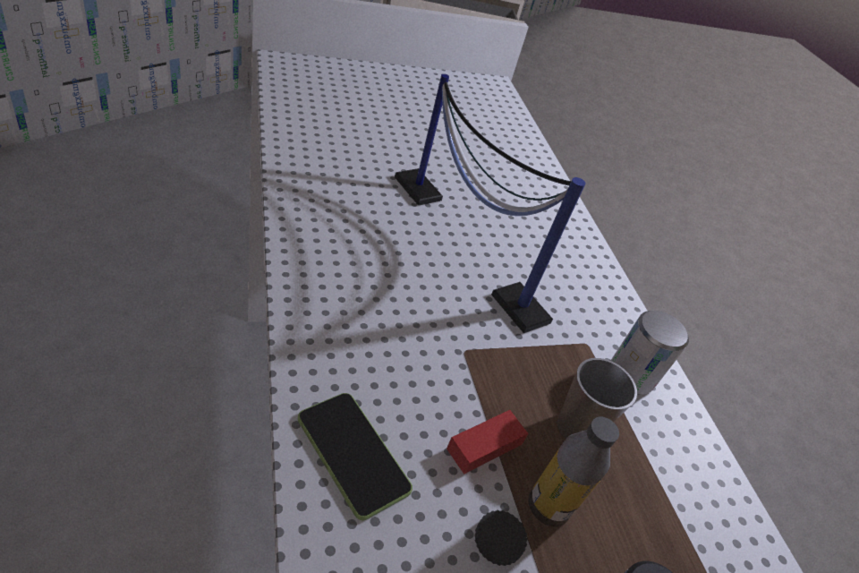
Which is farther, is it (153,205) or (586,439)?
(153,205)

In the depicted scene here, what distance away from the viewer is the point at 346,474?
719 millimetres

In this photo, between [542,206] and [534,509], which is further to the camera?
[542,206]

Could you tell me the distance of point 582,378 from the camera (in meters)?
0.818

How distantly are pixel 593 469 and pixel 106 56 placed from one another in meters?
2.617

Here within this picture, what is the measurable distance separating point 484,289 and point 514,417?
0.865 feet

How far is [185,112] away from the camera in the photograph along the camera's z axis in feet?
9.345

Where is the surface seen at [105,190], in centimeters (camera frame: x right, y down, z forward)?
(-123.6, -36.6, 236.7)

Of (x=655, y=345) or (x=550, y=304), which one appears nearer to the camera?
(x=655, y=345)

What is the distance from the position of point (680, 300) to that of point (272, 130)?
2.015 m

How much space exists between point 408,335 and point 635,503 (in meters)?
0.374

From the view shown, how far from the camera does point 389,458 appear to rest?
74.5cm

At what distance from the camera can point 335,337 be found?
34.32 inches

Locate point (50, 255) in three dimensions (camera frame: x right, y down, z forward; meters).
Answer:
(-1.271, -0.104, 2.085)

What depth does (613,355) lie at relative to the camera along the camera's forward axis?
962mm

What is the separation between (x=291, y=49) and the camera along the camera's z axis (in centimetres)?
144.1

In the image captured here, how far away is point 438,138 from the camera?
1314 mm
